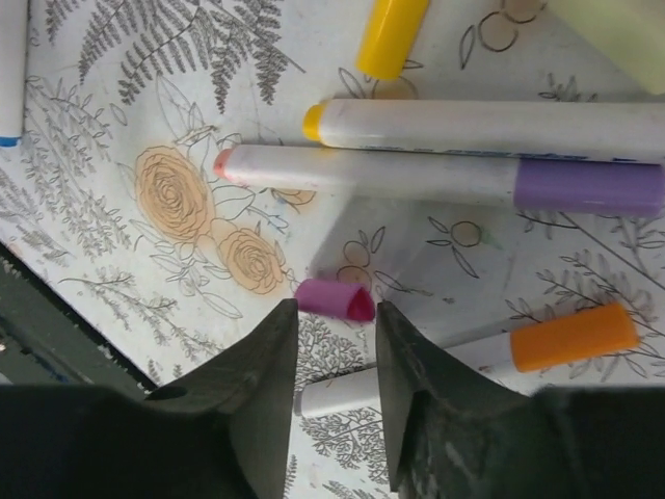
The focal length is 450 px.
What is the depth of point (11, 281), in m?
0.263
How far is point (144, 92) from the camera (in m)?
0.160
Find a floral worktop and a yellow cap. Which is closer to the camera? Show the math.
Floral worktop: pixel (155, 94), depth ≈ 15.8 cm
Yellow cap: pixel (393, 35), depth ≈ 10.8 cm
Comparison: 10.8 < 15.8
Answer: yellow cap
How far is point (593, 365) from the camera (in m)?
0.128
